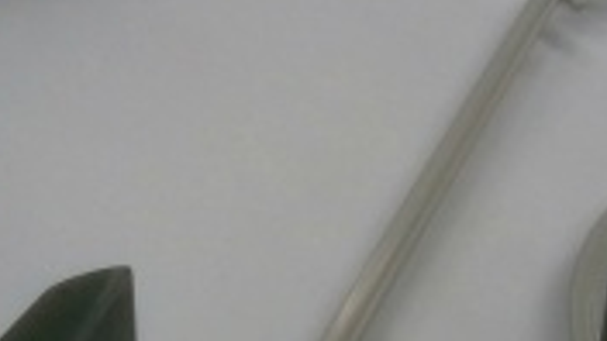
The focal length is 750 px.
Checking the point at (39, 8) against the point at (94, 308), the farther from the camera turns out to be the point at (39, 8).
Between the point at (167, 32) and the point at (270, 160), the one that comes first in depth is the point at (270, 160).
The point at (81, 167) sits 28.3 centimeters from the camera.
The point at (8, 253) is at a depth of 25.8 centimeters.
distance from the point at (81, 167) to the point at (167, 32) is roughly 8.0 centimeters
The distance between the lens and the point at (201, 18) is 33.7 centimeters.
